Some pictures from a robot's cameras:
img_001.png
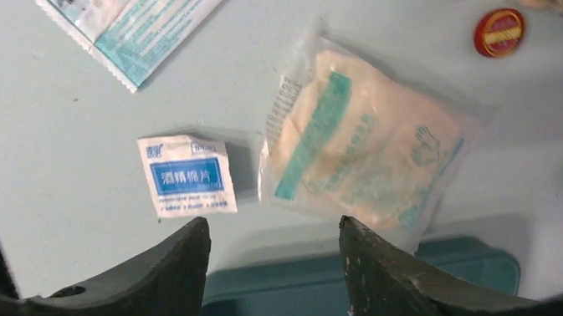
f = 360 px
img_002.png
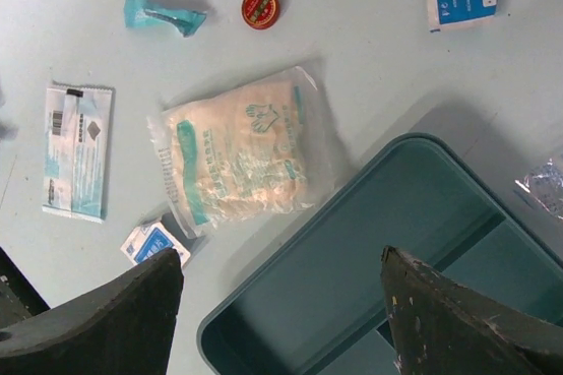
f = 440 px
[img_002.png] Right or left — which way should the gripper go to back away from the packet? Right.
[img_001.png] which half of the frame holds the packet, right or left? Left.
